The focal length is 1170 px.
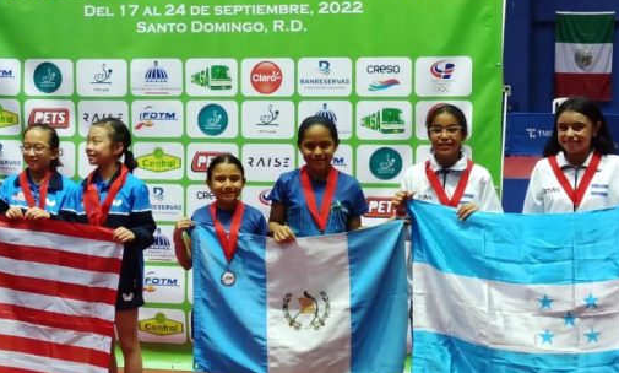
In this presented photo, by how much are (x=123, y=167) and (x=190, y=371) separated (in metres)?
1.91

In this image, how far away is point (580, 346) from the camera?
17.6 ft

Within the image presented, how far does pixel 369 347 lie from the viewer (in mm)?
5677

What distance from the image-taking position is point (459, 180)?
576 cm

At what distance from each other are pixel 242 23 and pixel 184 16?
38 centimetres

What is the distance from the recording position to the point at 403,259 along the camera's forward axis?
5.68 metres

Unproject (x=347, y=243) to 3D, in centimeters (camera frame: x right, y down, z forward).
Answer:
(18, 28, 569)

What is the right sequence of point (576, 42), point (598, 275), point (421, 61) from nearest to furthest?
point (598, 275), point (421, 61), point (576, 42)

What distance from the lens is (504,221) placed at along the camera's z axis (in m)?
5.49

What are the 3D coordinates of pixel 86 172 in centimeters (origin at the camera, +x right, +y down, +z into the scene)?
(-145, -9, 759)

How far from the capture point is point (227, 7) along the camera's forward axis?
732cm

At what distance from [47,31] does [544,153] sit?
3.47 meters

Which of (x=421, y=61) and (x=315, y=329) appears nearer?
(x=315, y=329)

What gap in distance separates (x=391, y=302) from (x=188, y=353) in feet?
7.72

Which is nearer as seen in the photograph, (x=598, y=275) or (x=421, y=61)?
(x=598, y=275)

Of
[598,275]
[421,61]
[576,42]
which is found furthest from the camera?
[576,42]

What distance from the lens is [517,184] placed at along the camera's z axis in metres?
12.6

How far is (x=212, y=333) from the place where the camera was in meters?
5.74

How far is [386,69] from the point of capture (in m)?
7.14

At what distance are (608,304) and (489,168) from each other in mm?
1796

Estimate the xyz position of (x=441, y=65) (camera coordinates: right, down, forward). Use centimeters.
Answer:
(79, -72, 706)

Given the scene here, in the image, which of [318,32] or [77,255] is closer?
[77,255]

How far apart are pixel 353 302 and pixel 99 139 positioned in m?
1.52
